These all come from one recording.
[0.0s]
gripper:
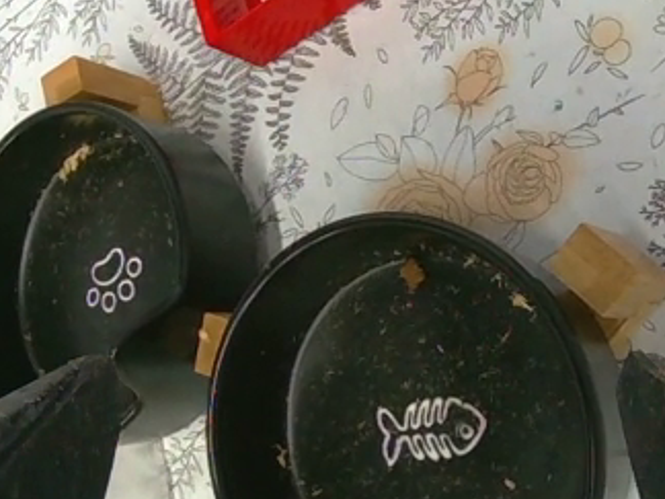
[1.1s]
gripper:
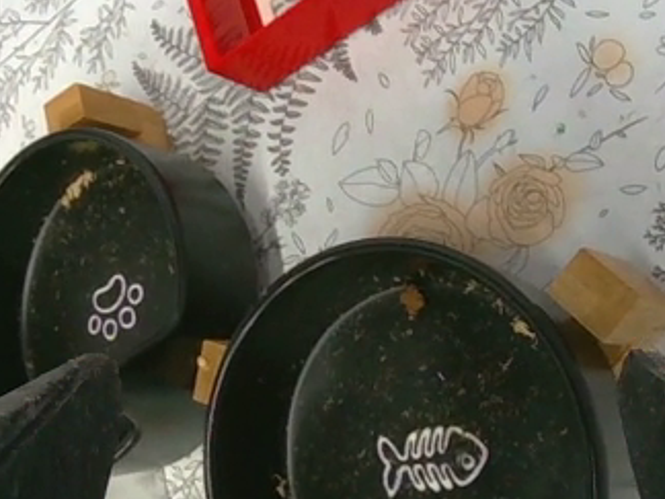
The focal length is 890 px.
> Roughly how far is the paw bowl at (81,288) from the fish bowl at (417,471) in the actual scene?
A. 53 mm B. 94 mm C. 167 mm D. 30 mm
C
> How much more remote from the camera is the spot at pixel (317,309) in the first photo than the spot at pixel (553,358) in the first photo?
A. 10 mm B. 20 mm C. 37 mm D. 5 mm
C
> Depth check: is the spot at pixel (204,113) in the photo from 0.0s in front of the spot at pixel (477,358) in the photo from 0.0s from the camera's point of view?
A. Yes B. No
B
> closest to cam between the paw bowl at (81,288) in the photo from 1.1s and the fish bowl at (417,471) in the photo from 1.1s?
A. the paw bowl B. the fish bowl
B
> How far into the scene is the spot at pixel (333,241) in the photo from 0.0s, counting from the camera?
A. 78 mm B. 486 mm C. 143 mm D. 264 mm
D
